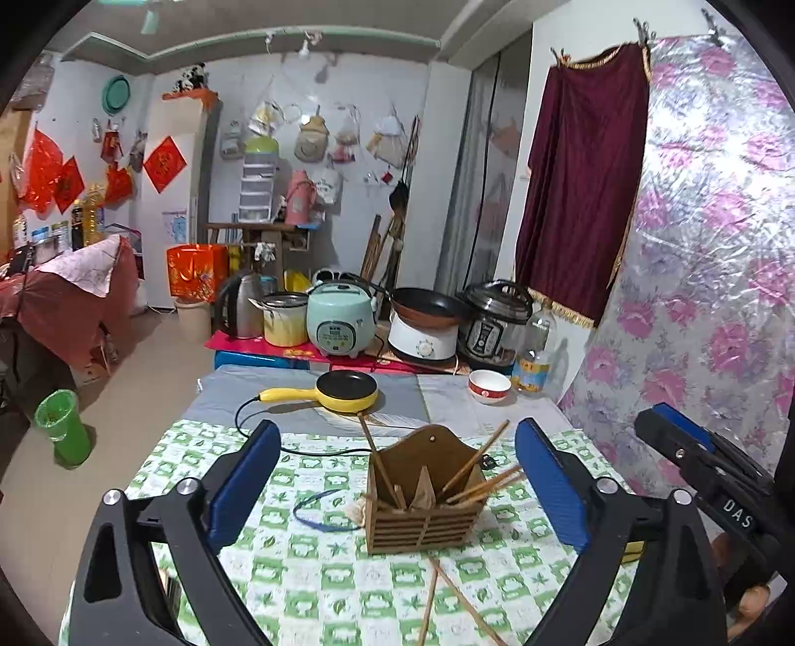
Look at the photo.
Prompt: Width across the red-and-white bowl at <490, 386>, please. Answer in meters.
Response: 0.120 meters

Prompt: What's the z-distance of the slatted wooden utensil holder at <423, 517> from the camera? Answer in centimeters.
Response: 32.6 centimeters

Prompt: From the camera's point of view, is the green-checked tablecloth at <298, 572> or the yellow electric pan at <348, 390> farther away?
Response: the yellow electric pan

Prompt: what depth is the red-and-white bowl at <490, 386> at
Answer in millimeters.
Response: 782 millimeters

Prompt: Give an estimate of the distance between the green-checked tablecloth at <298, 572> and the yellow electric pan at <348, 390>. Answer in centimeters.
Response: 44.9 centimeters

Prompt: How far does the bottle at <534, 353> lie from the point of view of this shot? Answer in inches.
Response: 32.6 inches

